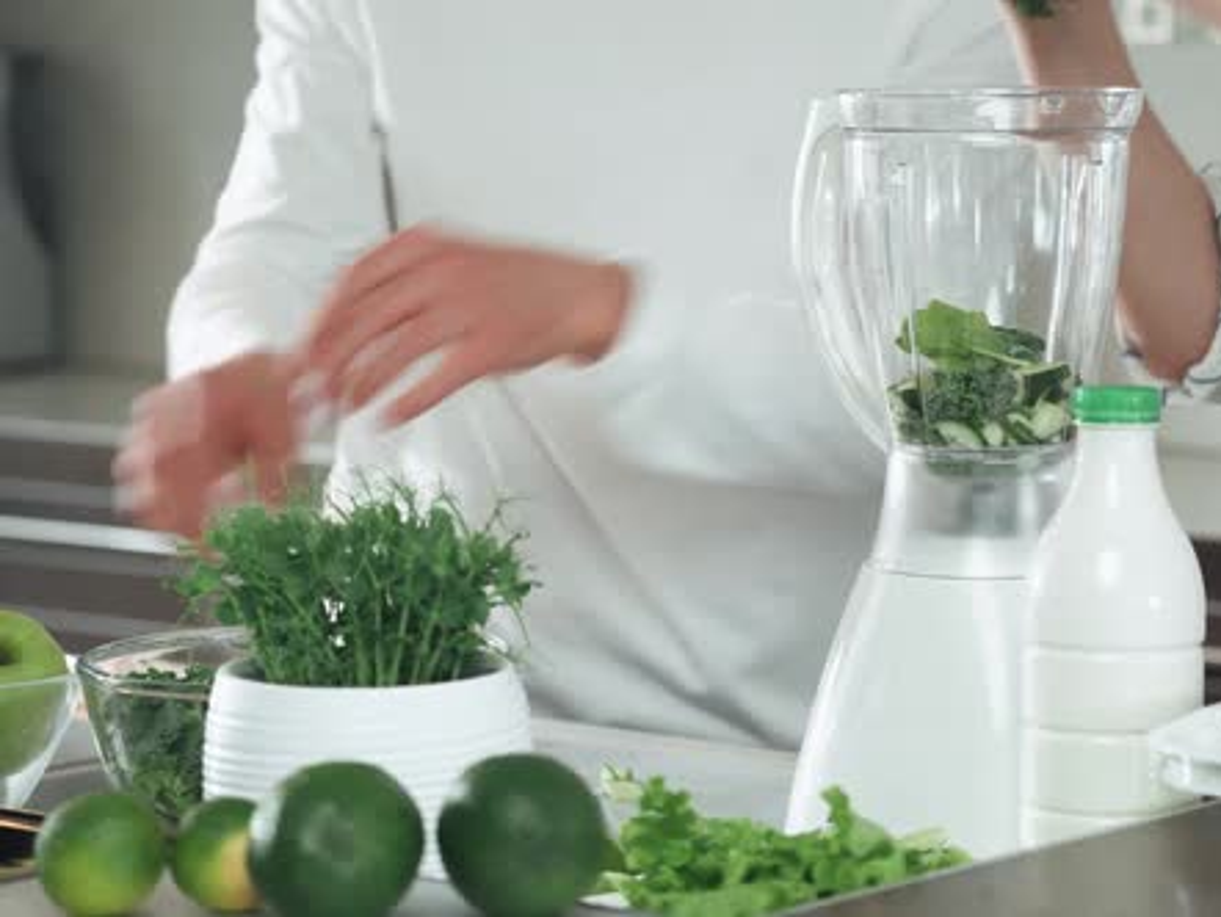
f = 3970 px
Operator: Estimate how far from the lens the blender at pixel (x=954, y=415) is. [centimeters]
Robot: Close to 211.8 centimeters.
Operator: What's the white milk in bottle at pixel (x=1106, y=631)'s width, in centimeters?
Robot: The white milk in bottle at pixel (x=1106, y=631): about 8.6 centimeters.
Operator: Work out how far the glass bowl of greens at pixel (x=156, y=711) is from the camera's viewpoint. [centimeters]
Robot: Roughly 216.7 centimeters from the viewpoint.
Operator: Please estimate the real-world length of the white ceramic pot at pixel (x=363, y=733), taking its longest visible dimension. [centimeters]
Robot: Somewhere around 16.3 centimeters.
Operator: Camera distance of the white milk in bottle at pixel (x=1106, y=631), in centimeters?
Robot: Looks like 196.4 centimeters.
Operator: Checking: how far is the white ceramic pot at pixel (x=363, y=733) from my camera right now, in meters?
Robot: That's 1.985 meters.
